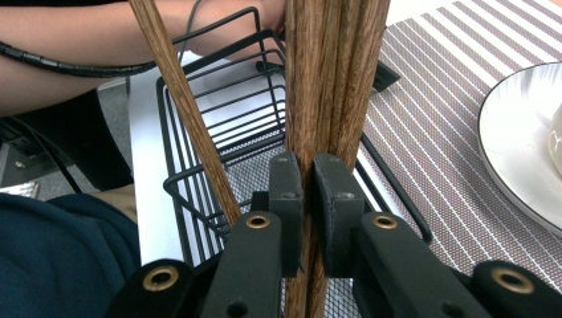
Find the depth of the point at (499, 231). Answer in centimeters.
Approximately 21.9 centimeters.
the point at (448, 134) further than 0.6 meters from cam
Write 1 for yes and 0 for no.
0
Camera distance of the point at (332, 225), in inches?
Approximately 3.0 inches.
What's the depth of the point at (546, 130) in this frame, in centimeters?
Approximately 24.9 centimeters.
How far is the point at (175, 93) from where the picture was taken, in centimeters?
Approximately 9.0 centimeters.
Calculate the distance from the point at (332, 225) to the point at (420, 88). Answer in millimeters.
Approximately 280 millimeters.
